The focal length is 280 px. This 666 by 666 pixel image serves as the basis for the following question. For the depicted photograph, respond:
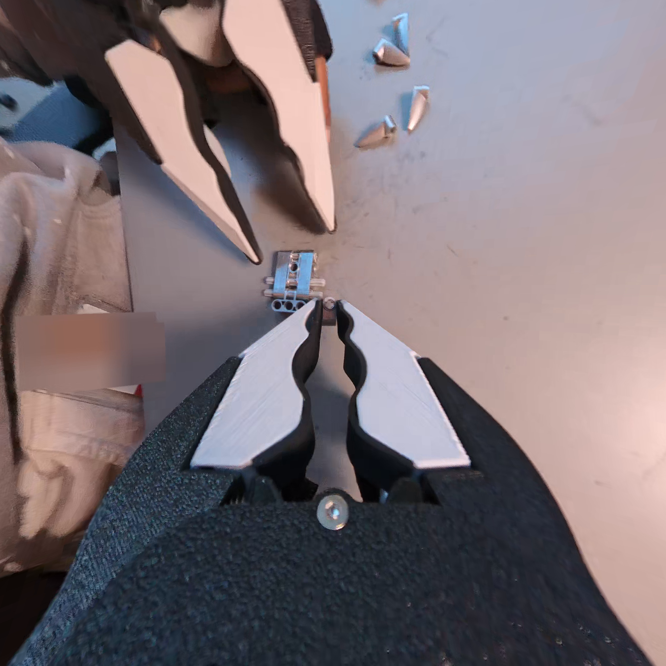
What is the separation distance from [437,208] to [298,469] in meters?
0.147

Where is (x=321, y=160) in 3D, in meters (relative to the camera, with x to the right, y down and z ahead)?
(-0.006, -0.085, 0.138)

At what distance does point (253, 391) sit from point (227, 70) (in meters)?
0.184

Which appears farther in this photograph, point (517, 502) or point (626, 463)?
point (626, 463)

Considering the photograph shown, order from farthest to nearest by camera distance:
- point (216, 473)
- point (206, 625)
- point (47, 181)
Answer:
point (47, 181) → point (216, 473) → point (206, 625)

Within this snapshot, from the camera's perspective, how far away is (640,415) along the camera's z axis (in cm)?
12.0

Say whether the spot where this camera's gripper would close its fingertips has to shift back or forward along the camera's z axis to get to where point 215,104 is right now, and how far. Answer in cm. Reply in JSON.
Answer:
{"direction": "forward", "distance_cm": 5.7}

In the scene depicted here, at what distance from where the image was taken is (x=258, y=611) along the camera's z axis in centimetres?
4.1

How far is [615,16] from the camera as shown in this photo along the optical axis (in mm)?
134

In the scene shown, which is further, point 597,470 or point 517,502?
point 597,470

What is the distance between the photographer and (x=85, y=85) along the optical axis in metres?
0.260

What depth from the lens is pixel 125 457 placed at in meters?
0.217

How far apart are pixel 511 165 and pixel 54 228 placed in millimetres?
280

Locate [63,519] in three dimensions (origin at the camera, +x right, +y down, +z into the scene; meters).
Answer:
(-0.201, 0.139, 0.209)

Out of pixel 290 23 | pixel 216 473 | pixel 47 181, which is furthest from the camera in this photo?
pixel 47 181

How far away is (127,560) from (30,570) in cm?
37.2

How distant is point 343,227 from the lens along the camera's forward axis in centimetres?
17.1

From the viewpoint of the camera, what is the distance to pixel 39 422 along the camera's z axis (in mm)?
180

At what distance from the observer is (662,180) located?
124 mm

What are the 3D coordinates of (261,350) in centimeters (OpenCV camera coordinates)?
(-2.5, 0.6, 9.9)

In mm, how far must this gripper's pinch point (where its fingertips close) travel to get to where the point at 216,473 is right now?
104

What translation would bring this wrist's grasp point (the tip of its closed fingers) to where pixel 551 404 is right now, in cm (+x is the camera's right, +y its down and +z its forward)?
(10.1, 4.8, -2.3)

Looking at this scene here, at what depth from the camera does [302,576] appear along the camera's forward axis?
44 mm

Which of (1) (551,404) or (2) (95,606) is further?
(1) (551,404)

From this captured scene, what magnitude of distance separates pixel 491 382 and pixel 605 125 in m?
0.133

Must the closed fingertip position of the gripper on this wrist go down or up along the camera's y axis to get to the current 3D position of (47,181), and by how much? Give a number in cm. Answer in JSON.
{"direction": "up", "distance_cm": 9.1}

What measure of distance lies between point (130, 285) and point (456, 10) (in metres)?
0.285
